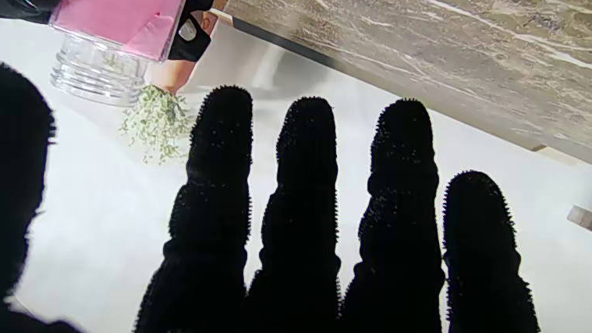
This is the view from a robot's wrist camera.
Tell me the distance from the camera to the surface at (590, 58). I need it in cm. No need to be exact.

23

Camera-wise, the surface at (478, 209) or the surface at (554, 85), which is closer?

surface at (478, 209)

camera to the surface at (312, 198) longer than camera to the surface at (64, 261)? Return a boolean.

False

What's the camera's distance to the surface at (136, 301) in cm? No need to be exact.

70

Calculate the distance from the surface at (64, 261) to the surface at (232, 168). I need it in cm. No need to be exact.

77

